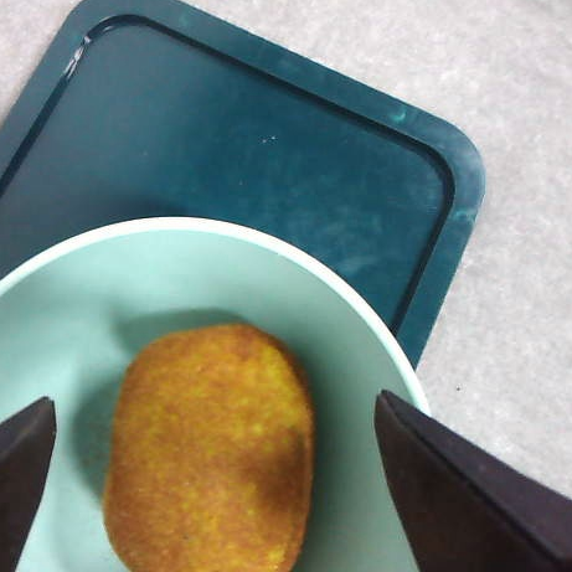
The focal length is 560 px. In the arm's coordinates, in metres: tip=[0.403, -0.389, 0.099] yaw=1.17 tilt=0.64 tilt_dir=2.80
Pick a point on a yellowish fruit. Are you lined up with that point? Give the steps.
Yellowish fruit: pixel (211, 449)
Where the gripper would land if lowered straight down: (225, 414)
Gap right in the image ≈ -0.004 m
Gap up in the image ≈ -0.009 m
Image right, in the arm's axes = (cos(yaw), sin(yaw)) = (cos(1.17), sin(1.17)) = (0.390, 0.921)
Image up, in the arm's axes = (-sin(yaw), cos(yaw)) = (-0.921, 0.390)
Move = gap right * image right + gap up * image up = -0.004 * (0.390, 0.921) + (-0.009) * (-0.921, 0.390) = (0.007, -0.007) m
Goal = tip + move = (0.403, -0.389) + (0.007, -0.007) = (0.410, -0.396) m
Distance to move = sqrt(0.007^2 + (-0.007)^2) = 0.010 m
Lined up (within 0.02 m)? 0.010 < 0.02, so yes
